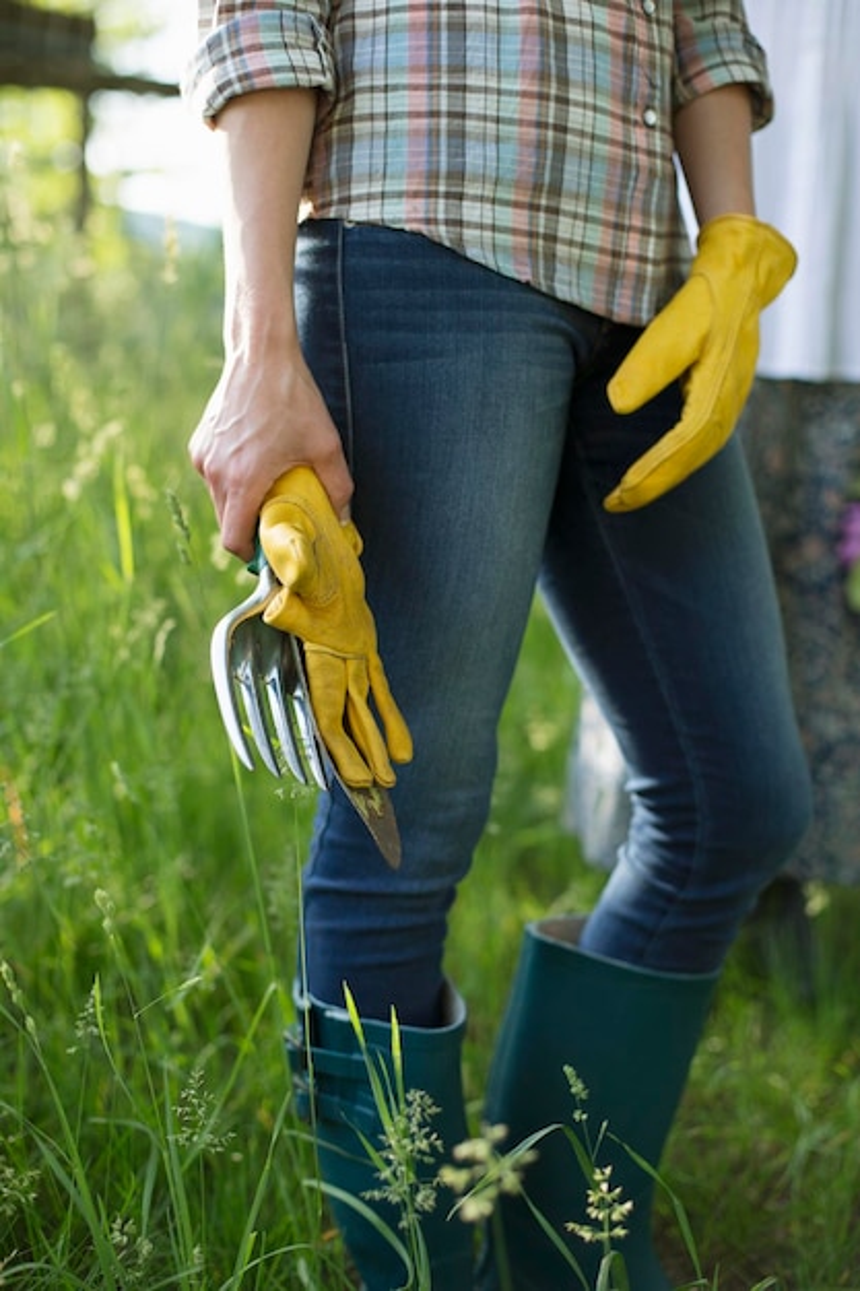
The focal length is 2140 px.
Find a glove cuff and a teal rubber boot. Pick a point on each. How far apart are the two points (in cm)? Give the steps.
Glove cuff: at (749, 250), depth: about 138.8 cm
Teal rubber boot: at (359, 1116), depth: about 132.2 cm
Difference across the image: about 60.3 cm
Depth difference = 138.8 - 132.2 = 6.6 cm
Straight-line distance = sqrt(difference across the image^2 + depth difference^2) = sqrt(60.3^2 + 6.6^2) = 60.7 cm
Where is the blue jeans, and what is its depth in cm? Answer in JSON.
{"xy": [465, 592], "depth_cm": 126.0}
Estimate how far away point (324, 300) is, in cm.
126.7
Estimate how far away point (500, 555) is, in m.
1.27
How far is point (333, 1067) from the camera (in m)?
1.33
